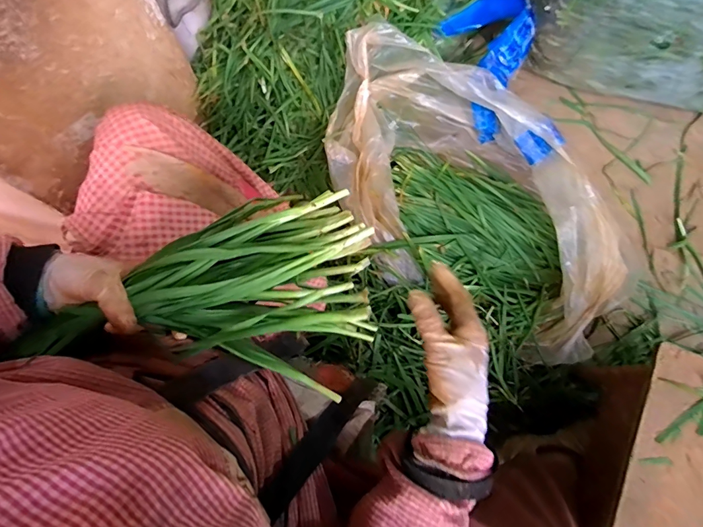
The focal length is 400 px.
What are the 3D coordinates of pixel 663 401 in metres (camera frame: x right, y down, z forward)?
(0.382, 0.170, 0.491)

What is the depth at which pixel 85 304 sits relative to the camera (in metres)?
0.357

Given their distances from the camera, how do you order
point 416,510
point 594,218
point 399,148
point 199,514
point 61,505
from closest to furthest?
point 61,505 → point 199,514 → point 416,510 → point 594,218 → point 399,148

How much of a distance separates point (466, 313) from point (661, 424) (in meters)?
0.329

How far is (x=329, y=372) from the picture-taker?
1.852ft

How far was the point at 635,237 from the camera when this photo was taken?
0.802 meters

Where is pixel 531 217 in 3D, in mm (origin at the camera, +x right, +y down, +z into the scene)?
(351, -90, 781)

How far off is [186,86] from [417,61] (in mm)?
426

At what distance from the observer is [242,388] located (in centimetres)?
41.5

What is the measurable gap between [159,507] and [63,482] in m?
0.049

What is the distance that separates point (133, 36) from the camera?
1.936 ft

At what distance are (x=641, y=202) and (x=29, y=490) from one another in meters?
1.011

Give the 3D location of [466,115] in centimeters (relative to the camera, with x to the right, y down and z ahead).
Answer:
(22.4, -29.0, 78.3)

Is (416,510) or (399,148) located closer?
(416,510)

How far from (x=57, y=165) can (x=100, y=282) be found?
0.249m

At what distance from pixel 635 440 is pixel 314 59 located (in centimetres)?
81.1

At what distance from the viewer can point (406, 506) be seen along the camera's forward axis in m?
0.307

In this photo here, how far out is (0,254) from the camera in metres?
0.329

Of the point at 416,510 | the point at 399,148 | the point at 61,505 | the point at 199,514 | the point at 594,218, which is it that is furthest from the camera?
the point at 399,148

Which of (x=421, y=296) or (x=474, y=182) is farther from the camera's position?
(x=474, y=182)

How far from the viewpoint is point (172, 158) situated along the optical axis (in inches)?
18.17

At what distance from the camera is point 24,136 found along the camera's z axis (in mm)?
444

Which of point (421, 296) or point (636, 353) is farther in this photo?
point (636, 353)
